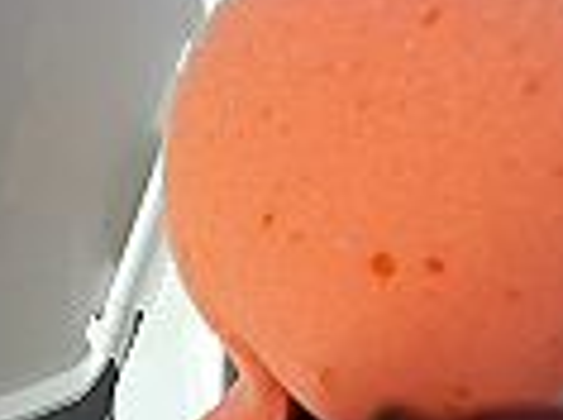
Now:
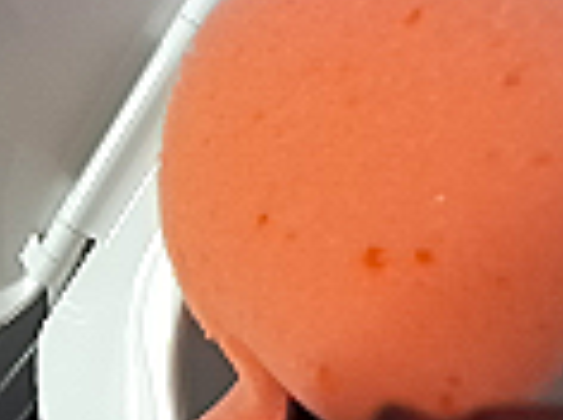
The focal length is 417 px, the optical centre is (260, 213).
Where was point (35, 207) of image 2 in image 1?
[89, 292]
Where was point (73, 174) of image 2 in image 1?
[115, 257]
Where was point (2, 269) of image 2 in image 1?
[71, 350]
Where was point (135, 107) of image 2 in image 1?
[155, 190]
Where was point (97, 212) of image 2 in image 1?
[141, 287]
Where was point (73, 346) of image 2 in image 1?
[142, 408]
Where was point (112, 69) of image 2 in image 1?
[130, 164]
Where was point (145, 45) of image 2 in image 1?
[152, 140]
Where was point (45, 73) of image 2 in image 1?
[76, 182]
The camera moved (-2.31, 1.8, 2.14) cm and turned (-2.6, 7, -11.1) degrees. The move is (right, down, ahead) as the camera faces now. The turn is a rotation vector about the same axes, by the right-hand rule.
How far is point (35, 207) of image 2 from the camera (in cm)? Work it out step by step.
Match in image 1: (89, 292)
Lens distortion: small
Corrected for the turn = (89, 292) rotated by (2.6, -7, 11.1) degrees = (16, 236)
Shift in y = 236 - 207 = 29 px
Pixels from centre = 236 - 213 = 23 px
Depth = (focal length · move down - pixels from centre · move ahead) / shift = (417 · 1.8 - 23 · 2.14) / 29 = (750.6 - 49.22) / 29 = 701.38 / 29 = 24.2 cm
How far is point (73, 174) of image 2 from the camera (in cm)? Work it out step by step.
Match in image 1: (115, 257)
Lens distortion: small
Corrected for the turn = (115, 257) rotated by (2.6, -7, 11.1) degrees = (51, 205)
Shift in y = 205 - 174 = 31 px
Pixels from centre = 205 - 213 = -8 px
Depth = (focal length · move down - pixels from centre · move ahead) / shift = (417 · 1.8 - (-8) · 2.14) / 31 = (750.6 - (-17.12)) / 31 = 767.72 / 31 = 24.8 cm
